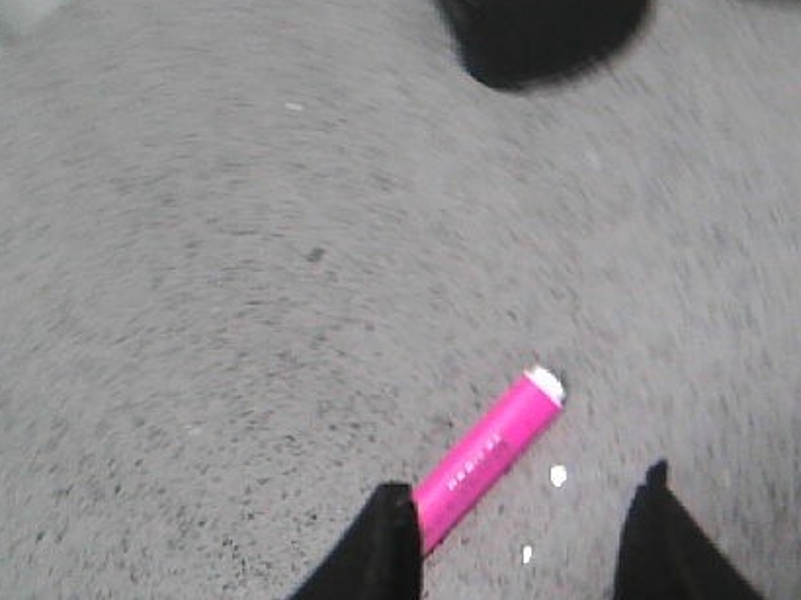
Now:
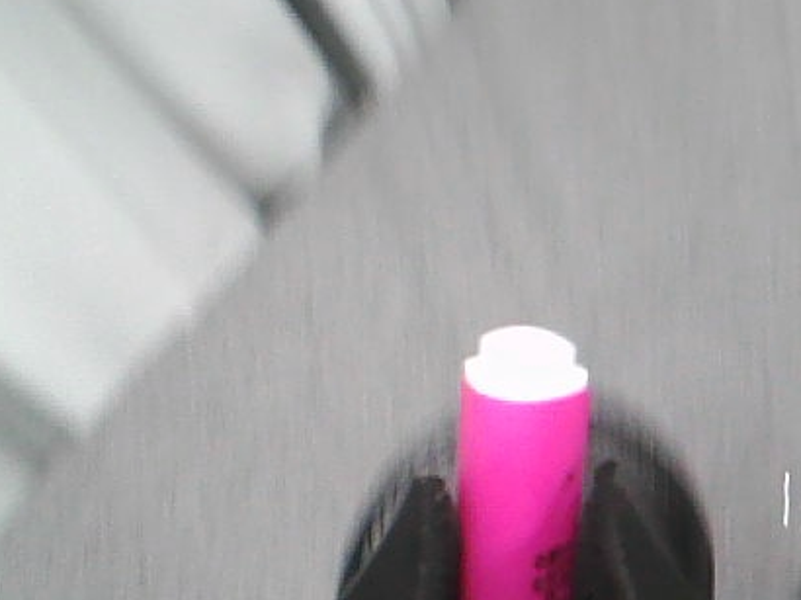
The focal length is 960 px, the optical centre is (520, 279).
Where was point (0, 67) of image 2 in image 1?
out of view
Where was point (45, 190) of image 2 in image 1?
out of view
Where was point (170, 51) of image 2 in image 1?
out of view
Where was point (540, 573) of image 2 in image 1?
moved
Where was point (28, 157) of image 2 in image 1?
out of view
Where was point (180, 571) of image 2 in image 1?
out of view
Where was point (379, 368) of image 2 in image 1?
out of view
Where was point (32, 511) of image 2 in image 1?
out of view
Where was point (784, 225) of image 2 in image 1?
out of view
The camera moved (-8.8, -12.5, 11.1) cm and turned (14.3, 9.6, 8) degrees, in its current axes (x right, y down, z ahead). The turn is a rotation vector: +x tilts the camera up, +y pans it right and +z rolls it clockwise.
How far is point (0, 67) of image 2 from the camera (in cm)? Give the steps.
Match in image 1: out of view, so can't triangulate
Estimated depth ≈ 34.8 cm
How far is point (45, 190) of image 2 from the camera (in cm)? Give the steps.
Match in image 1: out of view, so can't triangulate
Estimated depth ≈ 37.6 cm
